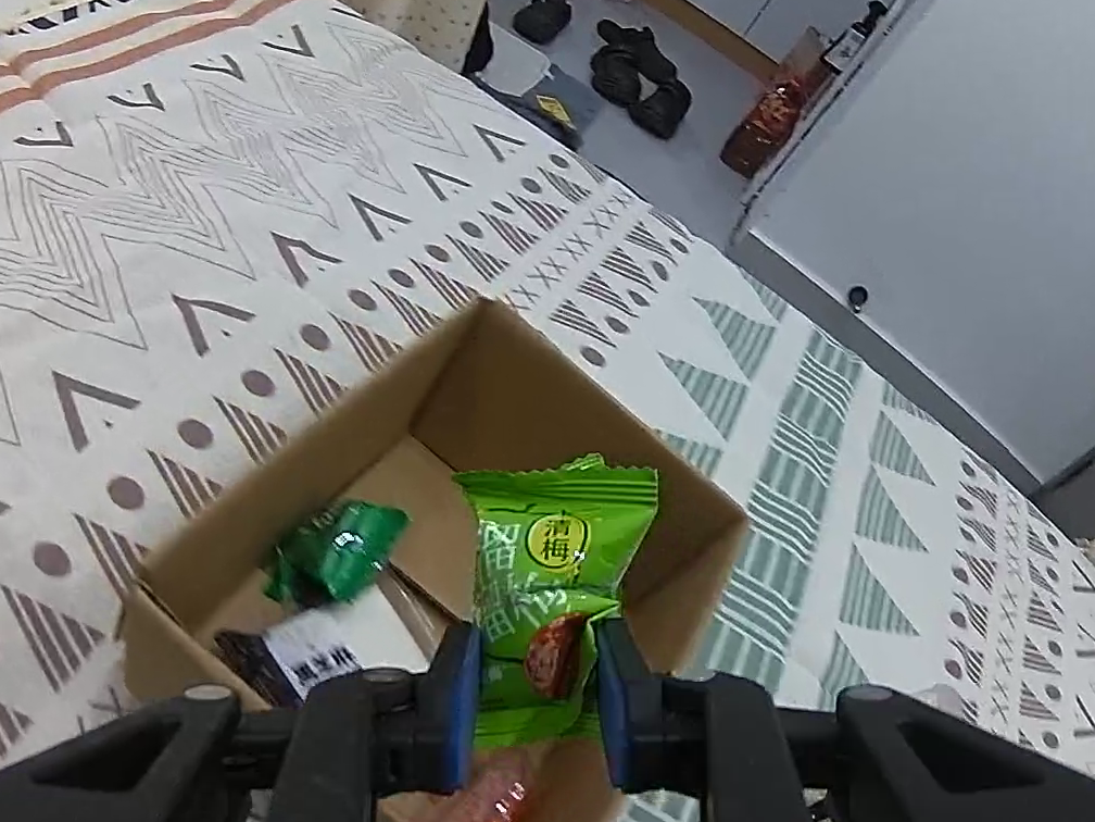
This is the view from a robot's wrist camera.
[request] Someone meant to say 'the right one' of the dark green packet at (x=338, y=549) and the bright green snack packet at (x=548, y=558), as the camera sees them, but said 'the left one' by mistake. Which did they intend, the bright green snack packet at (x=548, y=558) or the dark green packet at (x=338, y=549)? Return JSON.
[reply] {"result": "the bright green snack packet"}
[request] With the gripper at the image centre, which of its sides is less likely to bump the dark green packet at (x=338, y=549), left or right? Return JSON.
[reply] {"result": "right"}
